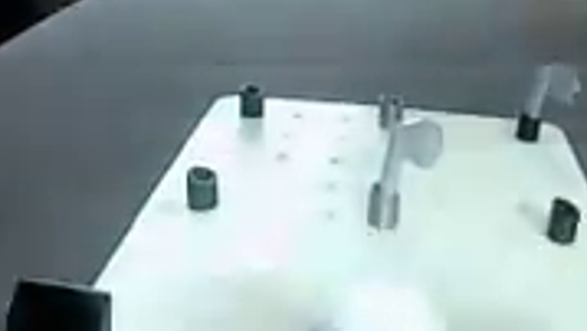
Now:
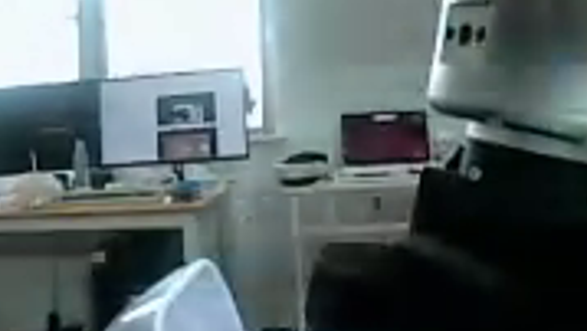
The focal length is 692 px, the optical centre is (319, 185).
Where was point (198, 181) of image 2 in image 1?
out of view
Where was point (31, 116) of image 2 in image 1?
out of view
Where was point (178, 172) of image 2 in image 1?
out of view
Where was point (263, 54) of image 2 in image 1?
out of view
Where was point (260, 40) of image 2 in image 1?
out of view
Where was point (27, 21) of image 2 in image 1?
out of view
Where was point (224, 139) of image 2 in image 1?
out of view
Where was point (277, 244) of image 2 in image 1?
out of view
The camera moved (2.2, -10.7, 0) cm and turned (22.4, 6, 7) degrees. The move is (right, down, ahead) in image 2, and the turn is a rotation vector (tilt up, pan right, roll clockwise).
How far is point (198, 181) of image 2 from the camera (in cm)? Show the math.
In image 1: out of view, so can't triangulate
Depth by eye ≈ 246.2 cm
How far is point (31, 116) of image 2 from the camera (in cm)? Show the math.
In image 1: out of view, so can't triangulate
Depth by eye ≈ 253.2 cm
